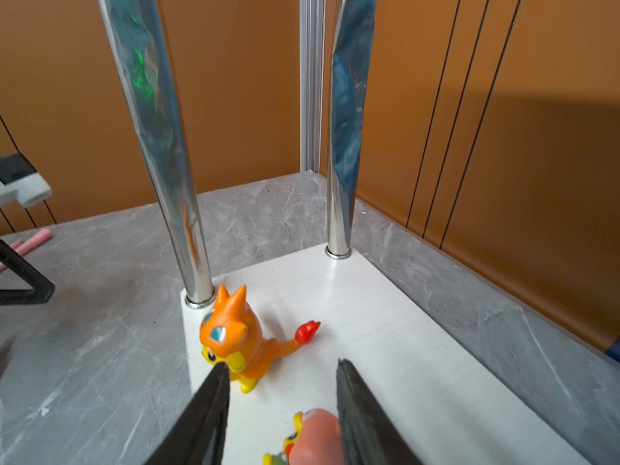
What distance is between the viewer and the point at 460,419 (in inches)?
7.02

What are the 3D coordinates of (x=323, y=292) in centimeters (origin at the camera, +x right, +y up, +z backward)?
(1.1, -5.5, -26.1)

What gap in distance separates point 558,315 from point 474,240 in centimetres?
12.1

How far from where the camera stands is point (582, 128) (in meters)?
0.30

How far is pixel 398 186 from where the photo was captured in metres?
0.52

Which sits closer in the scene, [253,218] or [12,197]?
[12,197]

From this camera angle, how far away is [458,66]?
377 mm

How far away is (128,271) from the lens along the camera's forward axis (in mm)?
371

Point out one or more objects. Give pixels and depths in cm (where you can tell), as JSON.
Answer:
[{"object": "chrome post", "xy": [157, 140], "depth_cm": 16.7}, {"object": "shelf", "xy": [402, 342], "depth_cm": 22.1}, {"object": "orange figurine", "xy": [237, 342], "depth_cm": 15.2}, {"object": "pink figurine", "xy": [316, 432]}]

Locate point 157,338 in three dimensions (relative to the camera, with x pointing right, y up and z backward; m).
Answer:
(-0.175, -0.113, -0.284)

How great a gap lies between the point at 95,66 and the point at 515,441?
704mm

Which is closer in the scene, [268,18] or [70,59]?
[70,59]

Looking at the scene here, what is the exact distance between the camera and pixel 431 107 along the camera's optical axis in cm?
42.4

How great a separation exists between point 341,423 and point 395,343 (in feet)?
0.46

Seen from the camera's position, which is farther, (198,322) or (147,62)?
(198,322)

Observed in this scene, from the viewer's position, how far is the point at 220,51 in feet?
1.72

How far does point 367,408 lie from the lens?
0.07 metres

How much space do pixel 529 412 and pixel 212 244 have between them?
404 millimetres
